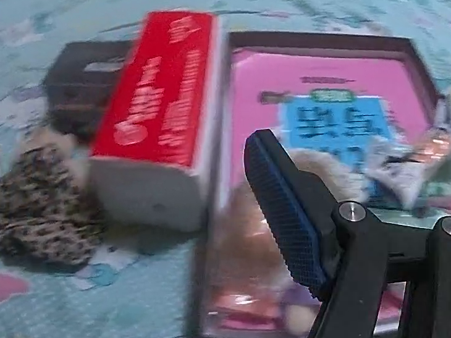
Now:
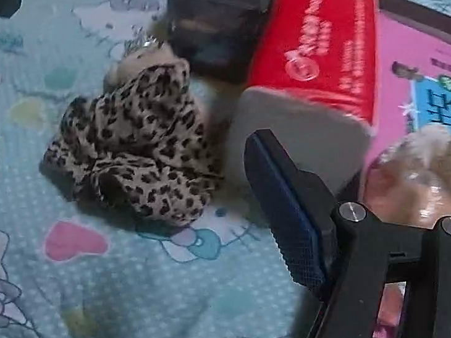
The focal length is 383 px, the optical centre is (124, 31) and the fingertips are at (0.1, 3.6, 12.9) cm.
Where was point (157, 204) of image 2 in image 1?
[52, 250]
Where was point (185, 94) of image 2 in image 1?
[56, 167]
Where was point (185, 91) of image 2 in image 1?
[55, 165]
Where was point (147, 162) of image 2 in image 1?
[40, 221]
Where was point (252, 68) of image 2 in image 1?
[94, 141]
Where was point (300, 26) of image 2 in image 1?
[132, 98]
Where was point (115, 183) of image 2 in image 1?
[17, 240]
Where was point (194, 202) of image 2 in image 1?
[84, 245]
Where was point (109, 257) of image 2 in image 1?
[32, 294]
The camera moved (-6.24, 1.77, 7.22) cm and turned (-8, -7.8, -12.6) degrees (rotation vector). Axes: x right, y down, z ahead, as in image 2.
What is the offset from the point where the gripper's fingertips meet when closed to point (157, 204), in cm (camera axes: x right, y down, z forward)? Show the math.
Same point in image 1: (52, 250)
Lens distortion: too large to triangulate
Estimated depth ≈ 18.3 cm
Right of the camera ≈ 1.7 cm
Down from the camera ≈ 8.9 cm
Offset = (right, down, depth) − fingertips = (1.7, 8.9, 18.3) − (0.1, 3.6, 12.9) = (1.6, 5.3, 5.4) cm
Between the fingers? no
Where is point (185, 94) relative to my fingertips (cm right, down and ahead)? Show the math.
Same point in image 1: (56, 167)
Lens distortion: too large to triangulate
Estimated depth ≈ 20.5 cm
Right of the camera = (x − centre x) × depth ÷ focal length = (185 − 124) × 20.5 ÷ 383 = 3.3 cm
Down from the camera = (y − centre y) × depth ÷ focal length = (94 − 31) × 20.5 ÷ 383 = 3.4 cm
Offset = (right, down, depth) − fingertips = (3.3, 3.4, 20.5) − (0.1, 3.6, 12.9) = (3.2, -0.2, 7.6) cm
Between the fingers? no
